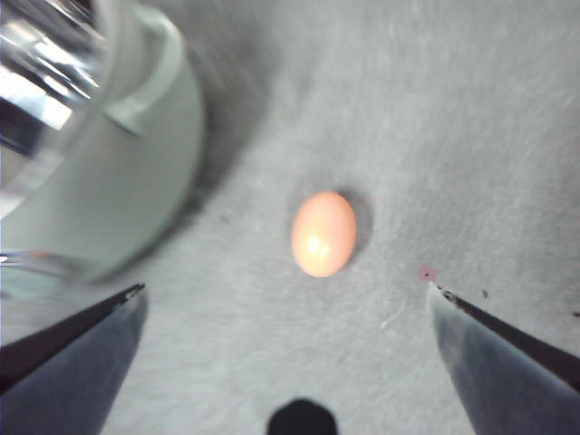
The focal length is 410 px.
**Along the viewing direction, how far away is the egg at column 324, row 221?**
10.6 inches

**Teleop here, how wide is the egg at column 324, row 221 so I can set the jaws?**
1.7 inches

